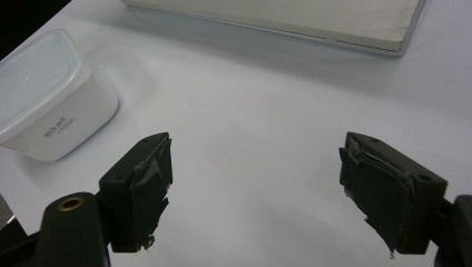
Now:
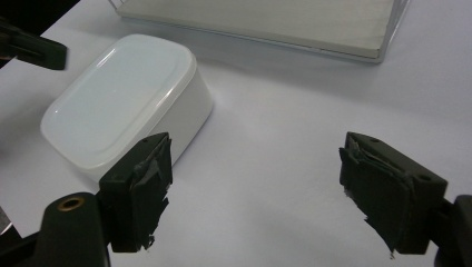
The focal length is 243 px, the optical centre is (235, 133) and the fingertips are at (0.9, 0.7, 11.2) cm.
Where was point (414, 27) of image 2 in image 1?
[440, 18]
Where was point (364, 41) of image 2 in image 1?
[385, 33]
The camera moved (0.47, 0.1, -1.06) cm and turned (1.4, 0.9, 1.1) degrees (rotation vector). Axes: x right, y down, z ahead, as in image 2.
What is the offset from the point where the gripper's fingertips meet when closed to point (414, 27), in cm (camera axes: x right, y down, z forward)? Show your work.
Match in image 1: (440, 18)
Lens distortion: small
Corrected for the turn = (440, 18) rotated by (-1.4, -0.9, -1.1) degrees = (429, 23)
Parallax in x = 429 - 414 = 15 px
Pixels from centre = 429 - 235 = 194 px
Depth = (focal length * move right - pixels from centre * move ahead) / parallax = (243 * 0.47 - 194 * (-1.06)) / 15 = (114.21 - (-205.64)) / 15 = 319.85 / 15 = 21.3 cm
Right of the camera ~ 15.9 cm
Down from the camera ~ -9.4 cm
Offset = (right, down, depth) - fingertips = (15.9, -9.4, 21.3) - (0.9, 0.7, 11.2) = (15.0, -10.1, 10.1) cm
If I closed now, would that point be between the fingertips? no
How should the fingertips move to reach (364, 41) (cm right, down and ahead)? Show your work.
Match in image 1: (385, 33)
Lens distortion: small
Corrected for the turn = (385, 33) rotated by (-1.4, -0.9, -1.1) degrees = (377, 38)
Parallax in x = 377 - 364 = 13 px
Pixels from centre = 377 - 235 = 142 px
Depth = (focal length * move right - pixels from centre * move ahead) / parallax = (243 * 0.47 - 142 * (-1.06)) / 13 = (114.21 - (-150.52)) / 13 = 264.73 / 13 = 20.4 cm
Right of the camera = (x - centre x) * depth / focal length = (364 - 235) * 20.4 / 243 = 10.8 cm
Down from the camera = (y - centre y) * depth / focal length = (41 - 133) * 20.4 / 243 = -7.7 cm
Offset = (right, down, depth) - fingertips = (10.8, -7.7, 20.4) - (0.9, 0.7, 11.2) = (9.9, -8.4, 9.2) cm
If I closed now, would that point be between the fingertips? no
